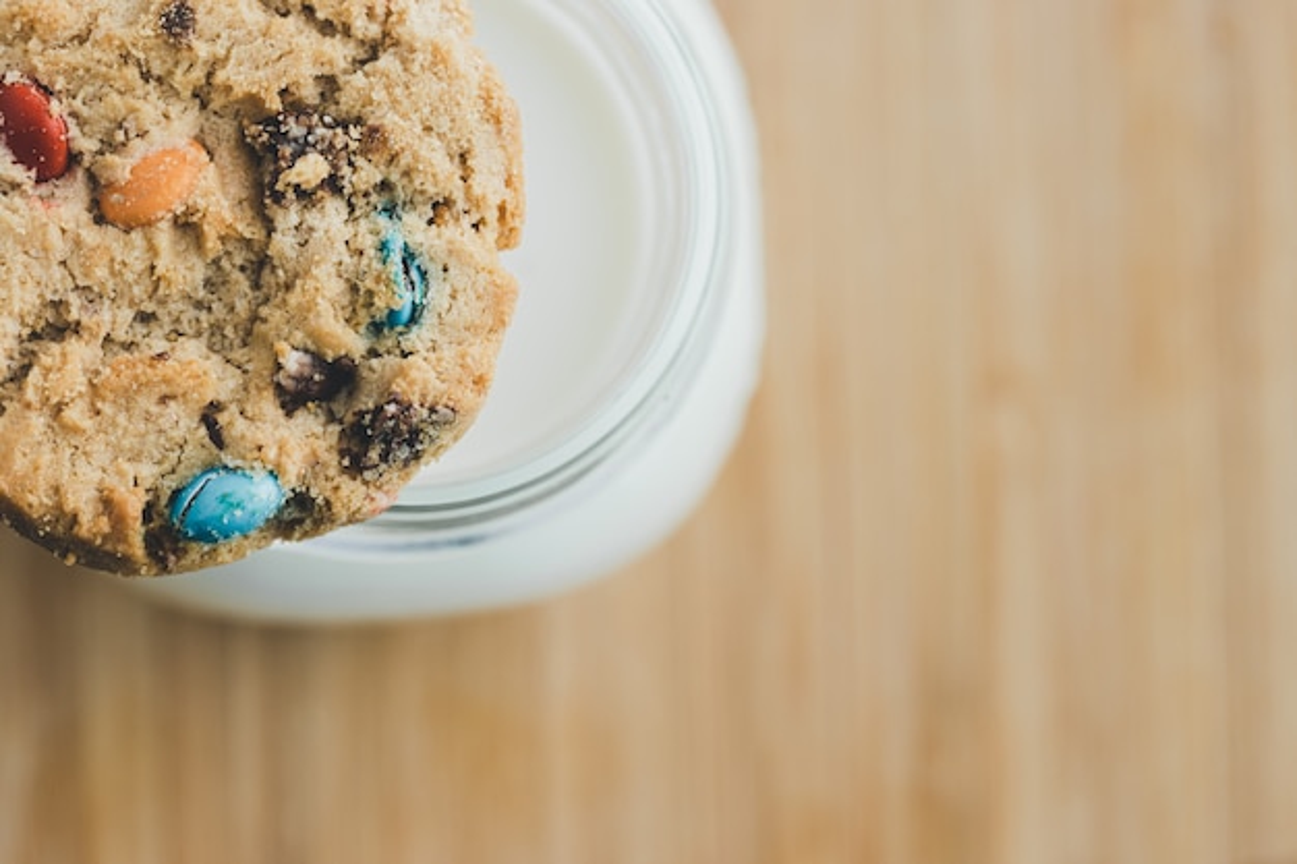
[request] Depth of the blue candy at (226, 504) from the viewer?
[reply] 0.274 meters
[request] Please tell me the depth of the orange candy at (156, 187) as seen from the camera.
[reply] 0.282 meters
